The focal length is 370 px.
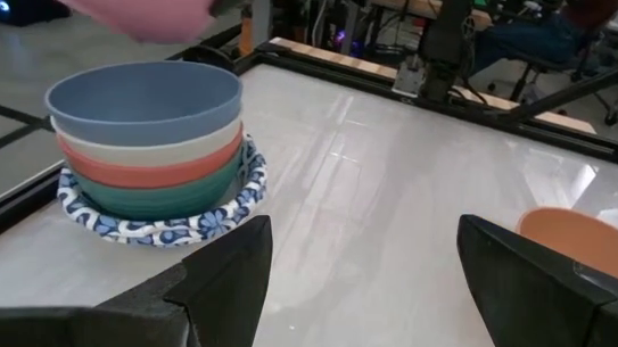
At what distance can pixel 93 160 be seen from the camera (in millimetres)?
286

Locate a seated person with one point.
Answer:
(579, 7)

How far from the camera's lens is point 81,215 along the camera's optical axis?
0.316m

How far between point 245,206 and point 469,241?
27.4cm

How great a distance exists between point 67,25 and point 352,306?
11.151 ft

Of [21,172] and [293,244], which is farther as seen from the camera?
[21,172]

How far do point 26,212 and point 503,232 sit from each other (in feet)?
1.400

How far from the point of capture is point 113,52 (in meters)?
2.639

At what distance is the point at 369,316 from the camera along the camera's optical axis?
33.4 cm

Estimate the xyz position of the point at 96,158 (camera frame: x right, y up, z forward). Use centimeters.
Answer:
(-15.9, 1.1, 28.4)

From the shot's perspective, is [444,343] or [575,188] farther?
[575,188]

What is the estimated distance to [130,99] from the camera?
37.5 centimetres

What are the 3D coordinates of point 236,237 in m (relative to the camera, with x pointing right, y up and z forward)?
(-0.018, -0.015, 0.091)

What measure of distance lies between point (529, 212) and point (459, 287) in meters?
0.109

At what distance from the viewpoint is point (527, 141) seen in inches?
26.70

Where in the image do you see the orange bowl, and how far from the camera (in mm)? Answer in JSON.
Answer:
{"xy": [595, 245], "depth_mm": 380}

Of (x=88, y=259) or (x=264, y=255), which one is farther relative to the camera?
(x=88, y=259)

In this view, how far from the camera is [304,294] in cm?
34.4

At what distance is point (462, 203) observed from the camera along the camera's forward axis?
0.493 m
